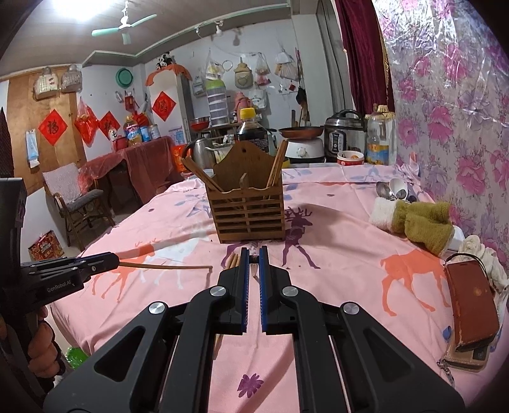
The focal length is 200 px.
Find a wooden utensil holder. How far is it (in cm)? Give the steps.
Location: (244, 213)
Edges: (242, 141), (247, 240)
Apparent size = √((247 − 242)² + (240 − 141)²) = 99 px
Physical size ≈ 20.2 cm
Distance from the camera = focal length × physical size / apparent size = 200 × 20.2 / 99 = 40.8 cm
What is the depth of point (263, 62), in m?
2.075
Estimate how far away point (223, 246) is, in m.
0.390
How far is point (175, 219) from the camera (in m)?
0.537
